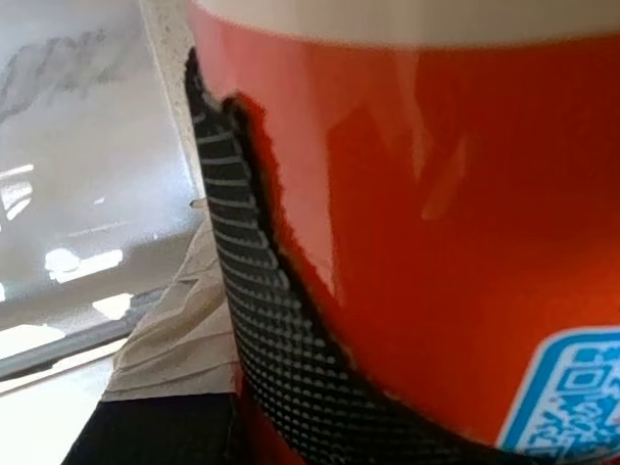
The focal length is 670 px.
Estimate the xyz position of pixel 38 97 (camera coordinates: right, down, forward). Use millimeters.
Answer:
(-174, -87, 437)

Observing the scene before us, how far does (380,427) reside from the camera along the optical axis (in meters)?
0.072

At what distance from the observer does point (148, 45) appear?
17.44 inches

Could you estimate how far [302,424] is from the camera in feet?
0.258

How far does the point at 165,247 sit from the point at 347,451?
422 millimetres

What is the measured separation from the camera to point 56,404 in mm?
418

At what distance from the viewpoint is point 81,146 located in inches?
17.79

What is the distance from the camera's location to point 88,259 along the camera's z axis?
47.4cm

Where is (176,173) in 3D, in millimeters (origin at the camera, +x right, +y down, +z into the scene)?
(-93, -42, 473)

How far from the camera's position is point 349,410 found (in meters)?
0.073

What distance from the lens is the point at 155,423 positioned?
0.283 ft

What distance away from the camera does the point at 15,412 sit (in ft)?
1.351

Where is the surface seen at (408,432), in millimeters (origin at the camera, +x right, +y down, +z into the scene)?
(11, 22, 71)
